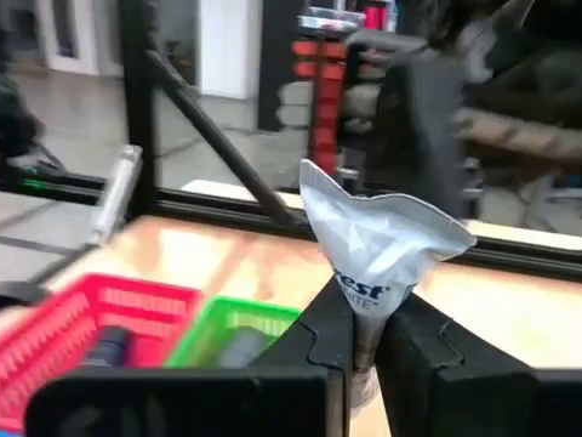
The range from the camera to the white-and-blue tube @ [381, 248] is 3.2 inches.
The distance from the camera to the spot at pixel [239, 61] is 164.5 inches.
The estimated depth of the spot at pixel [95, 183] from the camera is 26.9 inches.
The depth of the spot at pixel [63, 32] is 180.9 inches.
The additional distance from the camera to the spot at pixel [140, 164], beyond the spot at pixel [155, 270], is 3.9 inches.
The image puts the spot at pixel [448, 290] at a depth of 19.1 inches.
